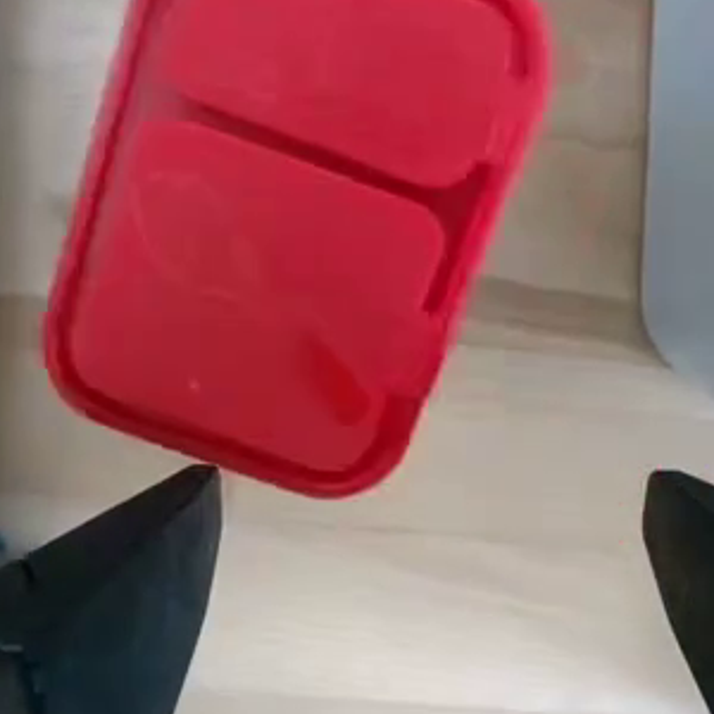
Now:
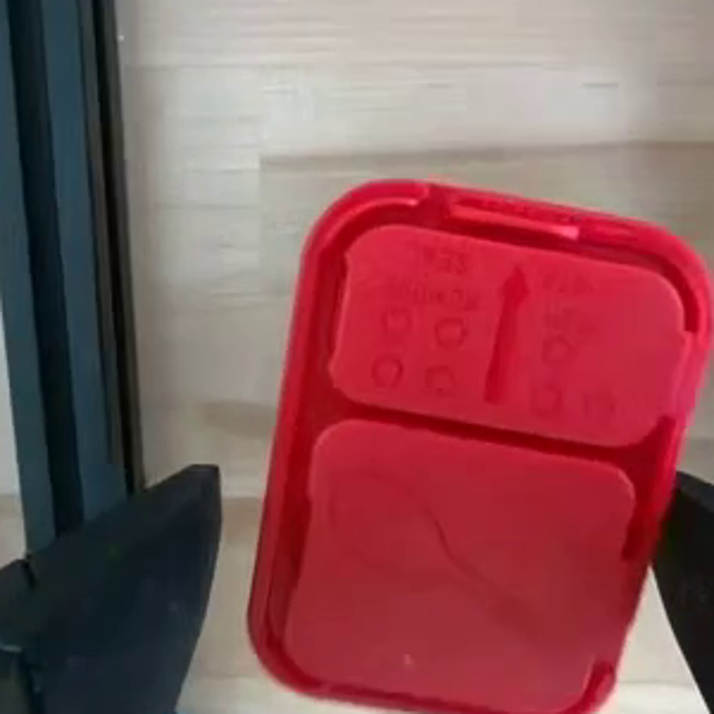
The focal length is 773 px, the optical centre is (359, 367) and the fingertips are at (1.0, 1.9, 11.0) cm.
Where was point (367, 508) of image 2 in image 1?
[175, 212]
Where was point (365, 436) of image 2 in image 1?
[183, 131]
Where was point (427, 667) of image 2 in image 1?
[213, 397]
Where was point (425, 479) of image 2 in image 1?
[234, 188]
